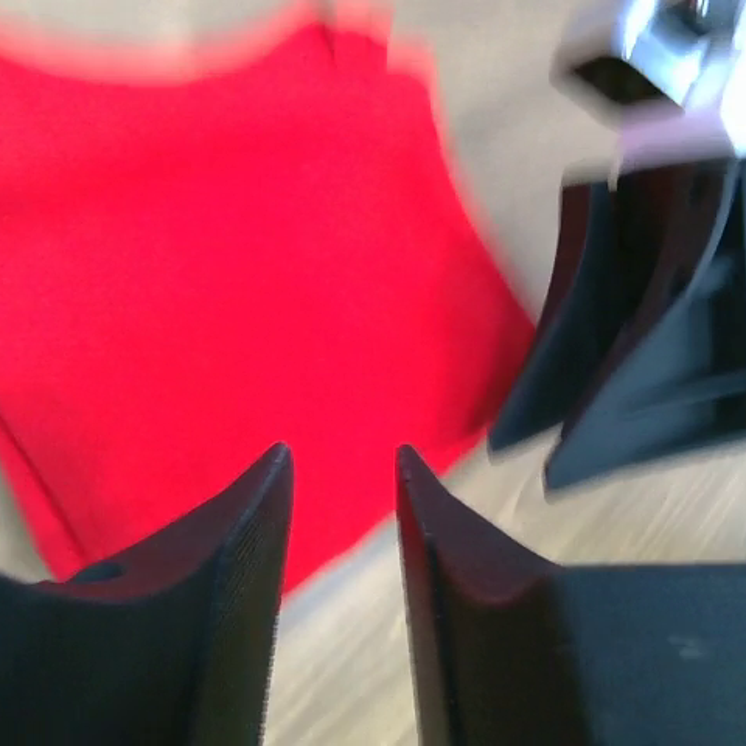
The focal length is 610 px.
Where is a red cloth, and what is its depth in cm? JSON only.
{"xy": [167, 278], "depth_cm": 22.7}
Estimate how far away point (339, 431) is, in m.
0.264
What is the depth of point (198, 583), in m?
0.069
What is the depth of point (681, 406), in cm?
22.0
